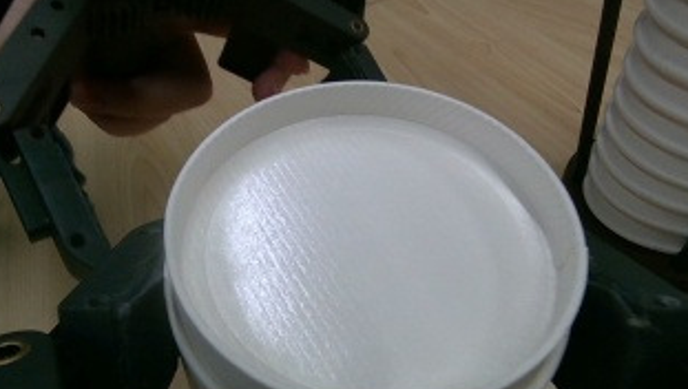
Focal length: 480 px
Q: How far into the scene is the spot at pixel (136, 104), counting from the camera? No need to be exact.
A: roughly 18 centimeters
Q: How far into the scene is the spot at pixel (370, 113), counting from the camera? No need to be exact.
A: roughly 9 centimeters
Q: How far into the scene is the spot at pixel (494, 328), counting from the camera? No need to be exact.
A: roughly 7 centimeters
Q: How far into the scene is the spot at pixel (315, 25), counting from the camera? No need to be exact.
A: roughly 16 centimeters
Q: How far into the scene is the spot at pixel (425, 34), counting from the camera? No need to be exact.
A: roughly 42 centimeters
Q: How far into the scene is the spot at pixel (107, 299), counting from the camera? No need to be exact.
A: roughly 6 centimeters
